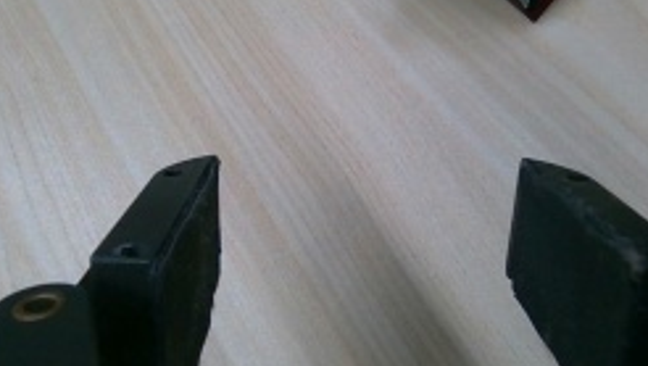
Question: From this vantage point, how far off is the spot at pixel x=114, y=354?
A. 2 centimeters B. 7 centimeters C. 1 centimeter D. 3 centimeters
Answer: B.

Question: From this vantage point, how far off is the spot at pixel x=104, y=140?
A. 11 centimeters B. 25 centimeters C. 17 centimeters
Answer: C.

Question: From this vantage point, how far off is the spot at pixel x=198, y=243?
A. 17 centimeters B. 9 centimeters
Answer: B.

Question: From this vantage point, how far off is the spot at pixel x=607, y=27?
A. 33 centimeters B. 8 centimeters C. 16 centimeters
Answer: C.

